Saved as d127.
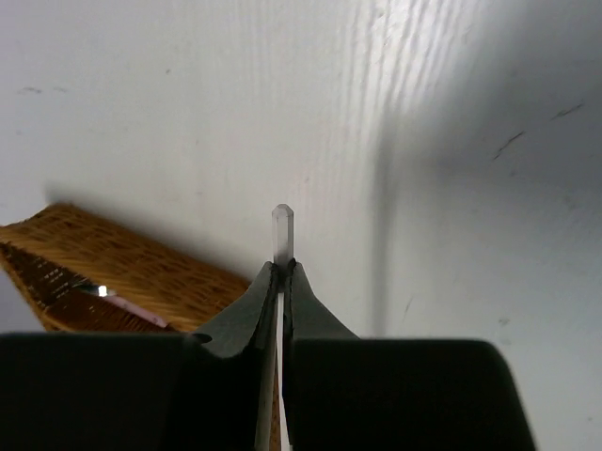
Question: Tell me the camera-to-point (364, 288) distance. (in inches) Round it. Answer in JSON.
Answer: {"estimate_in": 9}

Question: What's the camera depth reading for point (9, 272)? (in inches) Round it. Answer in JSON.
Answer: {"estimate_in": 14}

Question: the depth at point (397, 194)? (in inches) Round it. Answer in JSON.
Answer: {"estimate_in": 7}

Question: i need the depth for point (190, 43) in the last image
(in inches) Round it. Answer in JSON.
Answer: {"estimate_in": 8}

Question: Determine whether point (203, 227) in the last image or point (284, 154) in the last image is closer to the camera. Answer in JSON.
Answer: {"estimate": "point (284, 154) in the last image"}

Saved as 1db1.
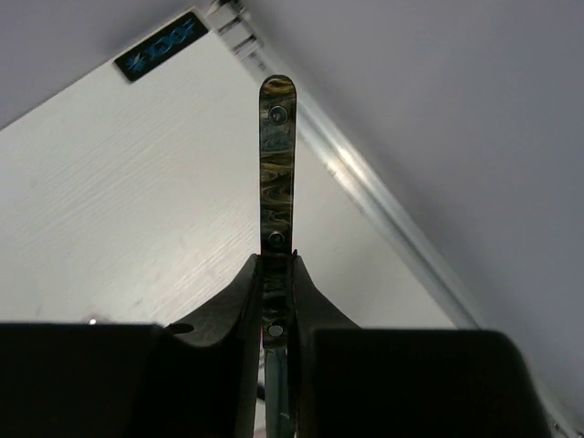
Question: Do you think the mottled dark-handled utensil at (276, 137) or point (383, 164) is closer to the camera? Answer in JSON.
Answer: {"estimate": "mottled dark-handled utensil at (276, 137)"}

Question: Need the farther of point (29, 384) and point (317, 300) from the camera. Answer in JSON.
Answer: {"estimate": "point (317, 300)"}

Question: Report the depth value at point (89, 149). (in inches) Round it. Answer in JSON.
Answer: {"estimate_in": 15}

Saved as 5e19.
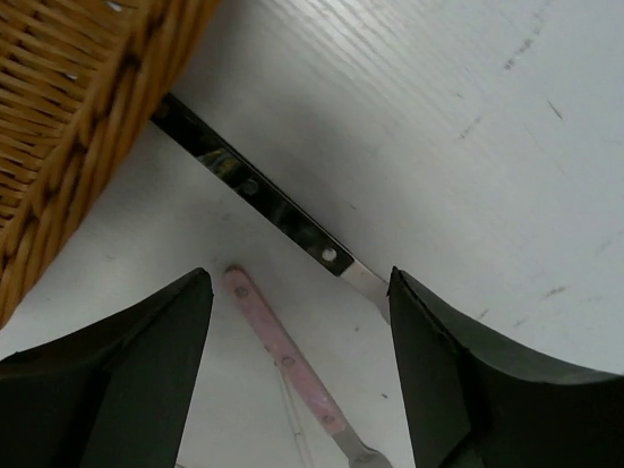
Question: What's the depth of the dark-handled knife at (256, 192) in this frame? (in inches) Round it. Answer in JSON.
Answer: {"estimate_in": 7}

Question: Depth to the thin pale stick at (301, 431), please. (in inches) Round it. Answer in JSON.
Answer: {"estimate_in": 10}

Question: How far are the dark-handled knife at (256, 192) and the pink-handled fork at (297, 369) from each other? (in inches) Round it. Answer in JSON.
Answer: {"estimate_in": 4}

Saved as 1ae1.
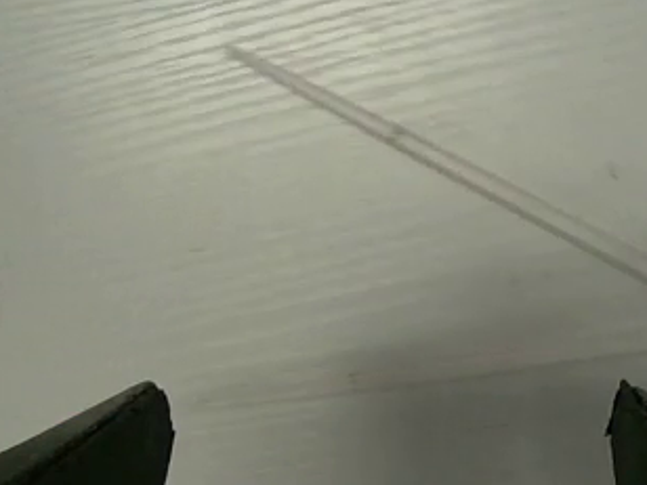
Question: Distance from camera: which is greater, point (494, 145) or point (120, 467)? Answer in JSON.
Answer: {"estimate": "point (494, 145)"}

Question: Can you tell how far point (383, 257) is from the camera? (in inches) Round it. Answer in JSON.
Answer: {"estimate_in": 9}

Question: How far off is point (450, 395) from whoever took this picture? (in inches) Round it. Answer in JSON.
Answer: {"estimate_in": 9}

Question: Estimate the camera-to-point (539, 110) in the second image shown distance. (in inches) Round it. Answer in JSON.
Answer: {"estimate_in": 8}

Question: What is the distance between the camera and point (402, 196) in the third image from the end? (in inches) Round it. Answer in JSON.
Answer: {"estimate_in": 16}

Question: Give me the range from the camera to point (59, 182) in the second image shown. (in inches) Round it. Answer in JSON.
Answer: {"estimate_in": 15}

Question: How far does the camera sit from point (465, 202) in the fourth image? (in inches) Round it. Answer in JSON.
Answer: {"estimate_in": 9}

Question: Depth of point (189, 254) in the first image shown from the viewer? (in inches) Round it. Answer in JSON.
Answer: {"estimate_in": 12}

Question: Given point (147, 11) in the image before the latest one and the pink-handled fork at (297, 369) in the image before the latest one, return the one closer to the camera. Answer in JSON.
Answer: {"estimate": "point (147, 11) in the image before the latest one"}

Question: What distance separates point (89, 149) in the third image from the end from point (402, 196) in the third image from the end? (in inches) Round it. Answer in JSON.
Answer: {"estimate_in": 14}

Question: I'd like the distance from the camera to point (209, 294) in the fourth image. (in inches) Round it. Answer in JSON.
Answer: {"estimate_in": 9}

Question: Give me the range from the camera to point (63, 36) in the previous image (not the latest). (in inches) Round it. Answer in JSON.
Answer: {"estimate_in": 6}

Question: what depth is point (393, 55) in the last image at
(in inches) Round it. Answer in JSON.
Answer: {"estimate_in": 9}

